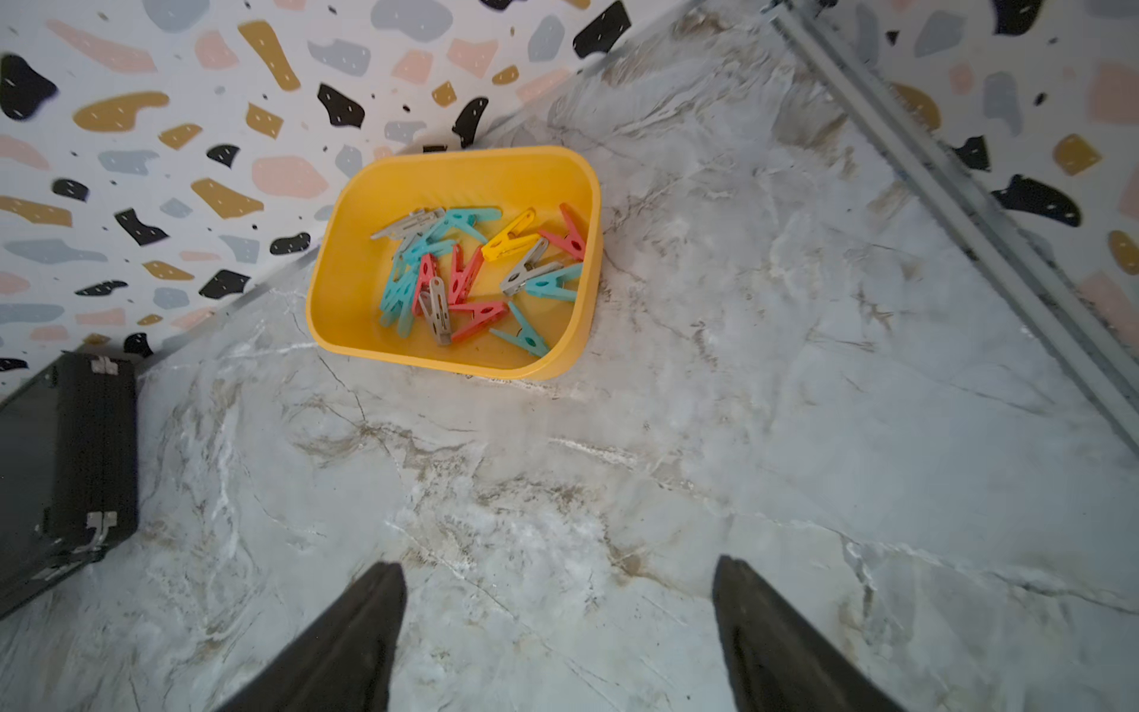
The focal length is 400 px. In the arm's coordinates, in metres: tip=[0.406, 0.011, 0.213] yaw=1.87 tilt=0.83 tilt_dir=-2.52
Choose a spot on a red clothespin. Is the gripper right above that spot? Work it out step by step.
Red clothespin: at (488, 312)
Where the gripper would land: (660, 524)
Error right in the image ≈ -0.127 m
Error up in the image ≈ 0.152 m
Image right, in the arm's axes = (cos(yaw), sin(yaw)) = (cos(1.87), sin(1.87)) = (-0.295, 0.956)
Image up, in the arm's axes = (-sin(yaw), cos(yaw)) = (-0.956, -0.295)
Move = error right × image right + error up × image up = -0.127 × (-0.295, 0.956) + 0.152 × (-0.956, -0.295) = (-0.108, -0.166) m
Goal = tip + move = (0.406, 0.011) + (-0.108, -0.166) = (0.298, -0.155) m
Length of the move = √((-0.108)² + (-0.166)²) = 0.198 m
Lined up (within 0.02 m)? 0.198 ≥ 0.02, so no
